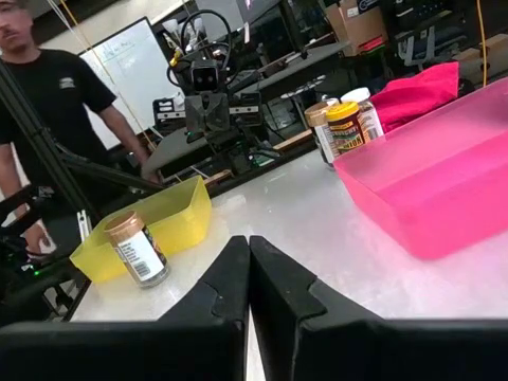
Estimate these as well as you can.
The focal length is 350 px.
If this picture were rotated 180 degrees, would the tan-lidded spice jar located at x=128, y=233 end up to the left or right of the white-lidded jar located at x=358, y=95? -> right
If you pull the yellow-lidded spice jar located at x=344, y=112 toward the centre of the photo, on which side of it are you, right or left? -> left
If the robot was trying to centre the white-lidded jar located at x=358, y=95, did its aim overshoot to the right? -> no
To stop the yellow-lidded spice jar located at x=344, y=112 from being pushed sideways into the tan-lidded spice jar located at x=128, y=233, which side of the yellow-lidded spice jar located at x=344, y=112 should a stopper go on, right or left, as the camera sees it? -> left
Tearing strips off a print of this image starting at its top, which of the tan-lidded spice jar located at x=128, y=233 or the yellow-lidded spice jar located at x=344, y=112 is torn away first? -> the yellow-lidded spice jar
